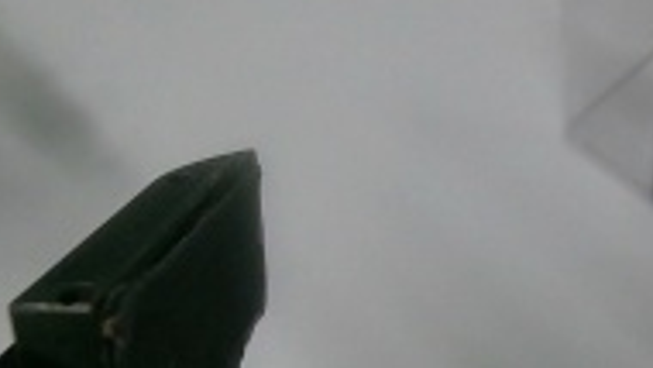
> Find the depth of pixel (603, 36).
about 0.197 m
> I want to know how far pixel (458, 53) is from the camera.
about 0.287 m
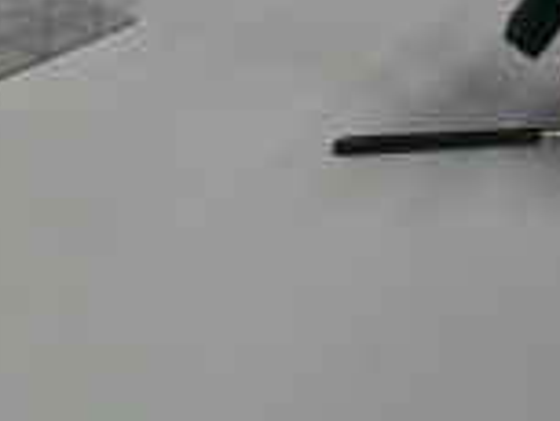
> Find the depth of pixel (393, 23).
about 0.513 m
> I want to know how far pixel (118, 148) is from the camera.
about 0.324 m
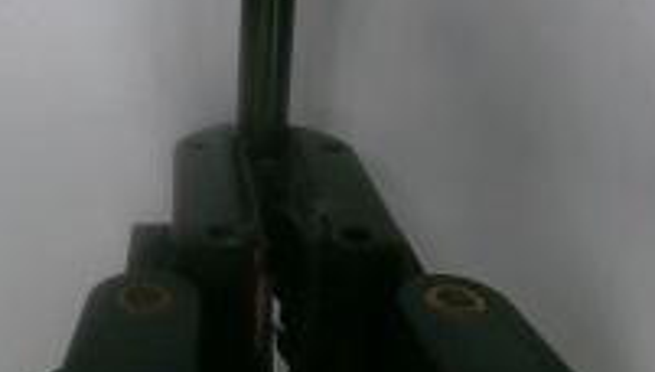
> Find the depth of pixel (79, 350).
about 0.061 m
> I want to know how far pixel (53, 119) is from the camera.
about 0.117 m
